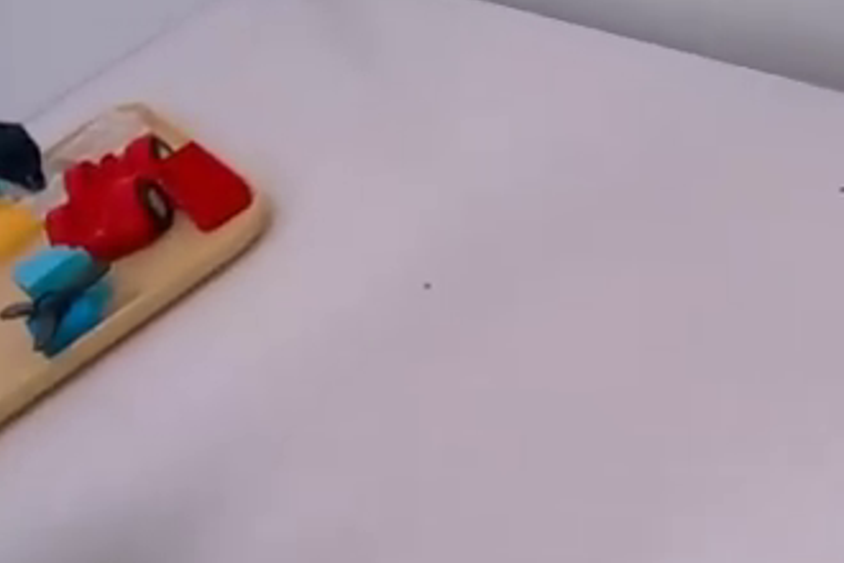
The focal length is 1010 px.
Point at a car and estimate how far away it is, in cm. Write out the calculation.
Pixel: (118, 211)
Endpoints: (46, 231), (162, 184)
Apparent size = √((162 - 46)² + (231 - 184)²) = 125 px
Real size ≈ 6.5 cm
Depth = focal length × real size / apparent size = 1010 × 6.5 / 125 = 52.5 cm
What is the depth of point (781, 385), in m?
0.325
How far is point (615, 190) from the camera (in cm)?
43.4
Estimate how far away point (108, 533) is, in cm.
39.0
